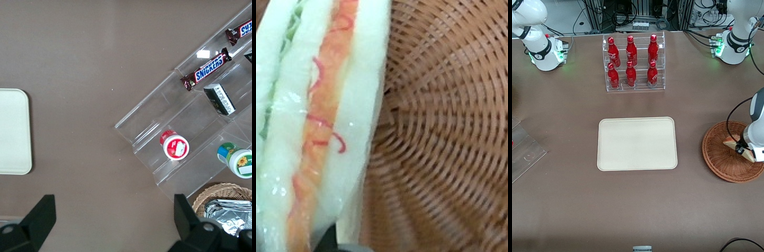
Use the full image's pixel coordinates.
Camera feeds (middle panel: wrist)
the sandwich at (x=316, y=114) depth: 0.145 m
range the reddish-brown wicker basket at (x=490, y=91) to the sandwich at (x=316, y=114): 0.150 m
the reddish-brown wicker basket at (x=490, y=91) distance to camera: 0.267 m
camera proximity the point at (x=392, y=114) vs the point at (x=342, y=168): the point at (x=342, y=168)
the point at (x=379, y=48) depth (from camera): 0.158 m
sensor-to-point at (x=436, y=207) distance: 0.293 m
